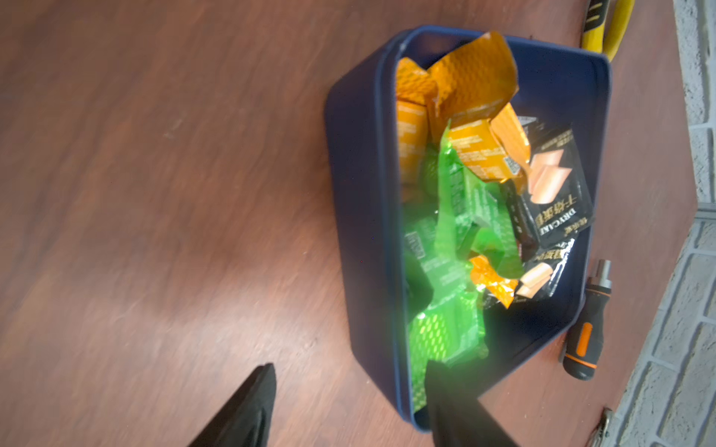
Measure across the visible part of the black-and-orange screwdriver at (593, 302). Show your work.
Actual span ≈ 16.3 cm
Edges: (575, 377), (605, 259)
Span in the image = √((605 − 575)² + (377 − 259)²) = 122 px
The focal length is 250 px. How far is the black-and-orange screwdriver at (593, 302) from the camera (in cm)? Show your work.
Depth = focal length × actual span / span in the image = 250 × 16.3 / 122 = 33.4 cm
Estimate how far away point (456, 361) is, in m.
0.16
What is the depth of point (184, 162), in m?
0.11
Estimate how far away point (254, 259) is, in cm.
13.4
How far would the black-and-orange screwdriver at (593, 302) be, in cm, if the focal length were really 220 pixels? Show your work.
Depth = focal length × actual span / span in the image = 220 × 16.3 / 122 = 29.4 cm
